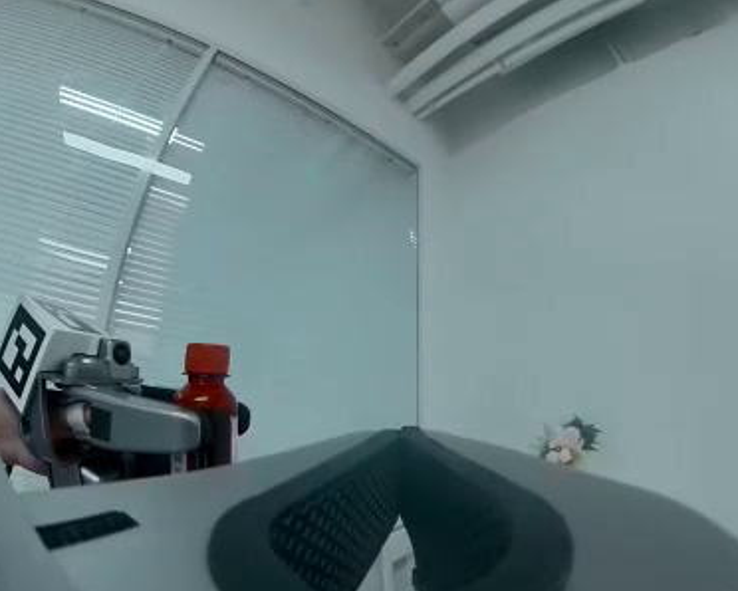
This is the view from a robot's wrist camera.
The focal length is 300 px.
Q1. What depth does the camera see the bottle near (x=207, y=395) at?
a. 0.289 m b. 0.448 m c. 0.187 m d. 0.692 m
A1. c.

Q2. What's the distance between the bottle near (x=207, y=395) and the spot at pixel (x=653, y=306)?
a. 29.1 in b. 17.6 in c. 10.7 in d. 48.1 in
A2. d.

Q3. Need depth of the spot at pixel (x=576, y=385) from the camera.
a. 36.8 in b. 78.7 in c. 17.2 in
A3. a.

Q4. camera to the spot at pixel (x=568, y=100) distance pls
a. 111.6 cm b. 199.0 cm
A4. a.

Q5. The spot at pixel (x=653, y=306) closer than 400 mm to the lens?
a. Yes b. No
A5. b.

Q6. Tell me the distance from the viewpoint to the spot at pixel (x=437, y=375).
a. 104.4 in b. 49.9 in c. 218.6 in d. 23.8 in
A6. b.

